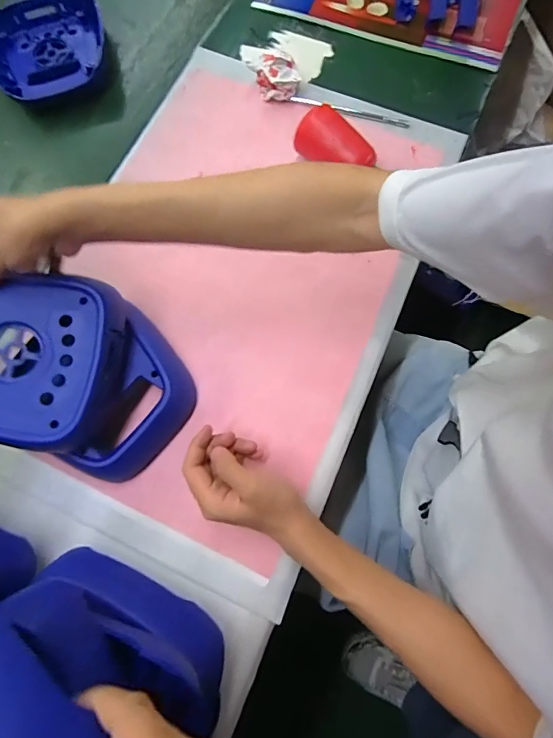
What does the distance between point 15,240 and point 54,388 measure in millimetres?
134

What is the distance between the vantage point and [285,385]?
1.604 feet

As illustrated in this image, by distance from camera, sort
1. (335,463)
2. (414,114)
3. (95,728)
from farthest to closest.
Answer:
(414,114), (335,463), (95,728)

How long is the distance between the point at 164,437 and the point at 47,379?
0.128 meters

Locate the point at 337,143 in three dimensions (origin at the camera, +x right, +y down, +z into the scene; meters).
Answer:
(0.073, -0.269, 0.471)

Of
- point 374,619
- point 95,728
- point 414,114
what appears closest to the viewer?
point 95,728

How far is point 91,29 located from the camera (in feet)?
1.943

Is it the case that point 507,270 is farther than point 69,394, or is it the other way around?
point 69,394

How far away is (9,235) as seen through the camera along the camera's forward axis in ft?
1.097

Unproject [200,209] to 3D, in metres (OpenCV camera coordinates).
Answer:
(-0.058, -0.126, 0.322)

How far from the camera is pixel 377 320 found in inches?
18.53

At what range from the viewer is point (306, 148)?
496 millimetres

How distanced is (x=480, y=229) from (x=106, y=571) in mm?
398

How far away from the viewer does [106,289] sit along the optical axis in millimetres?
441

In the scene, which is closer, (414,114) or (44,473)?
(44,473)

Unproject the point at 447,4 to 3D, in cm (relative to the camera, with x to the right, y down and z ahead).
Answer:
(25.8, -54.9, 56.2)

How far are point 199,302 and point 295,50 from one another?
15.78 inches

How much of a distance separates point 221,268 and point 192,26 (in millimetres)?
416

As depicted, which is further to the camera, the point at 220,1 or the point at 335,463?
the point at 220,1

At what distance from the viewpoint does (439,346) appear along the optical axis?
0.655 m

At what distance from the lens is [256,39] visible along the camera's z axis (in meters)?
0.571

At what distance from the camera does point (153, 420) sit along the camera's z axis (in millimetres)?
447

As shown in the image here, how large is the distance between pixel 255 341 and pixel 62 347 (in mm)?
197
